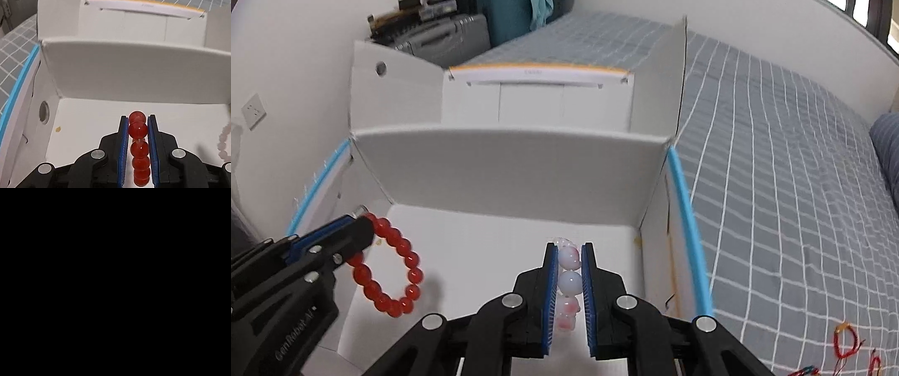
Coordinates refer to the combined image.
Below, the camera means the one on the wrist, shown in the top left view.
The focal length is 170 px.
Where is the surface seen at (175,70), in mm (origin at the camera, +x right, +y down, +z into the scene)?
(86, -34, 233)

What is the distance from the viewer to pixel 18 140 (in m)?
0.160

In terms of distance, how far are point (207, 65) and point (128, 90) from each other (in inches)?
5.04

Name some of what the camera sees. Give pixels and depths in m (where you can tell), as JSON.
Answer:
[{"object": "open cardboard box", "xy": [147, 79], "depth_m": 0.252}, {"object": "red bead bracelet", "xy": [138, 149]}]

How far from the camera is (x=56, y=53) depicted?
0.720ft

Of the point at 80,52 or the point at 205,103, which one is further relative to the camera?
the point at 205,103

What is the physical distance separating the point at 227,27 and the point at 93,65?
300 millimetres

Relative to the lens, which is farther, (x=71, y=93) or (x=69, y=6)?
(x=69, y=6)

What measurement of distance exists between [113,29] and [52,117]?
267 millimetres

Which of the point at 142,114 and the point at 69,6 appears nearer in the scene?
the point at 142,114

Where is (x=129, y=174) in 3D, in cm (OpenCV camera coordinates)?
(1.6, 11.1, 22.0)

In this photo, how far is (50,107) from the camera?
0.260m

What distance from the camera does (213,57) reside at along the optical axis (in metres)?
0.208

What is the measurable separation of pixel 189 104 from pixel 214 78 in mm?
74

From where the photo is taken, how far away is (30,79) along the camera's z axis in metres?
0.188

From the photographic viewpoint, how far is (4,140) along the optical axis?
13.7 centimetres

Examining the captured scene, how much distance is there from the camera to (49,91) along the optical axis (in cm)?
25.6

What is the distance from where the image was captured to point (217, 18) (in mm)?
340
